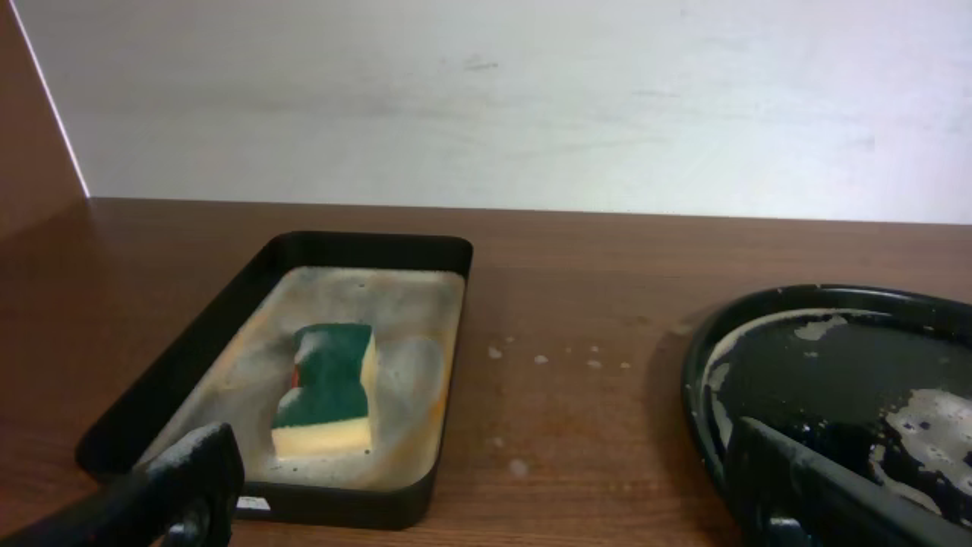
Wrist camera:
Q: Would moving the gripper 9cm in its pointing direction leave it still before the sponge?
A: yes
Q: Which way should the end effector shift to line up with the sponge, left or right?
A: I'd say left.
